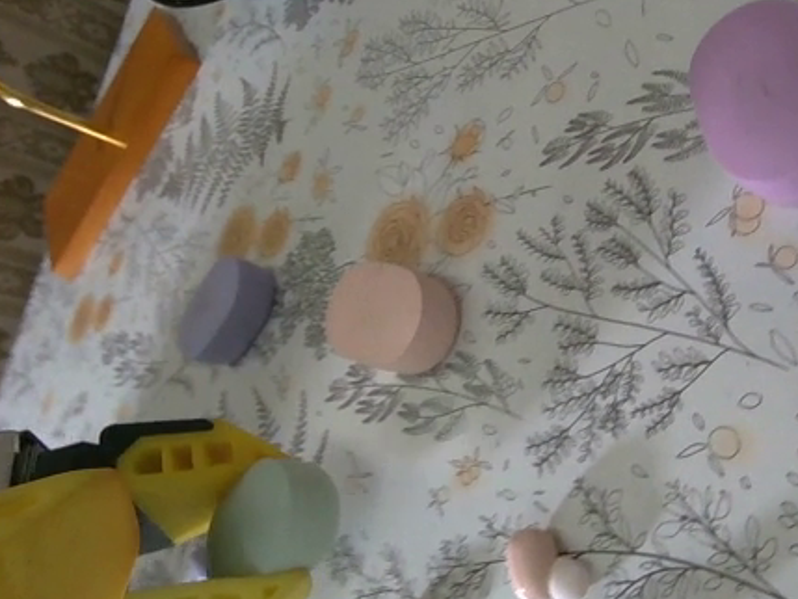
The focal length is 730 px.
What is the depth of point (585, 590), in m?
0.211
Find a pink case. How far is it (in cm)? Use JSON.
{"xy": [391, 317], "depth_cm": 27.2}
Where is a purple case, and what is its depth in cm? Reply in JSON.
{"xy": [776, 123], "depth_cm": 19.2}
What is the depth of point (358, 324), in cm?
28.3
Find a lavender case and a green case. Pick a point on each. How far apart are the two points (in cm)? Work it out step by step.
Lavender case: pixel (227, 309), depth ~ 35.8 cm
Green case: pixel (272, 518), depth ~ 24.8 cm
Gap in the image plane ~ 8.0 cm
Depth gap = 35.8 - 24.8 = 11.0 cm
Straight-line distance = sqrt(gap in the image plane**2 + depth gap**2) = sqrt(8.0**2 + 11.0**2) = 13.6 cm
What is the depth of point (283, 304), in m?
0.372
